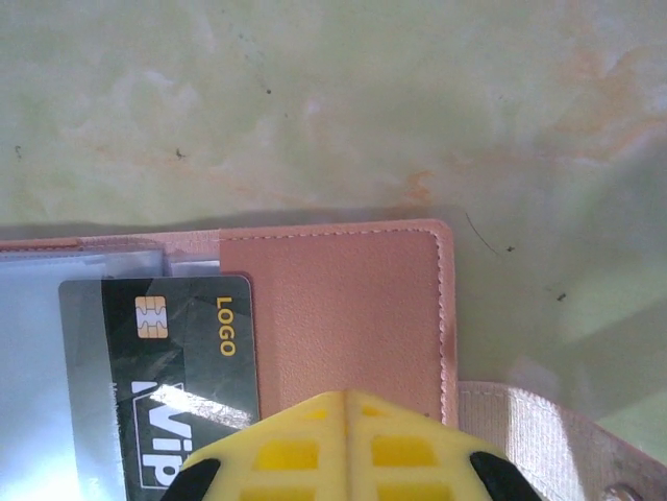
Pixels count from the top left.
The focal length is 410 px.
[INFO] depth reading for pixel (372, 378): 10.4 cm
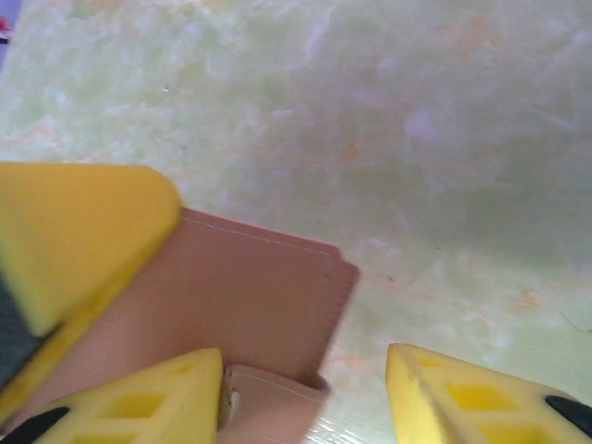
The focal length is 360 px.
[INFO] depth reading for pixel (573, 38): 18.1 cm
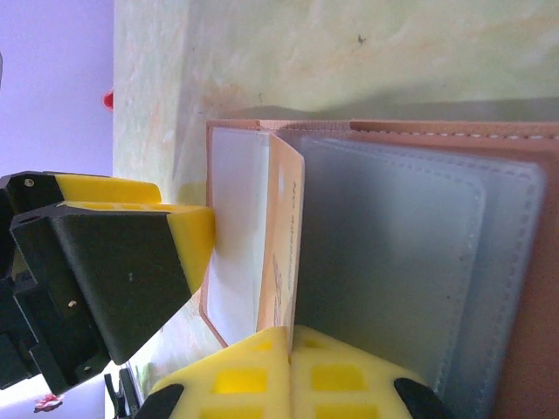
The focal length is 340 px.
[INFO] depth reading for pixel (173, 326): 24.7 cm
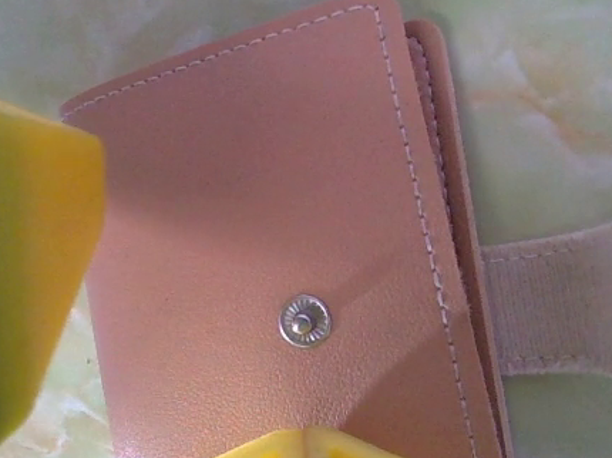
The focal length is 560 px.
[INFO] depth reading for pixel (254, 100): 9.8 cm
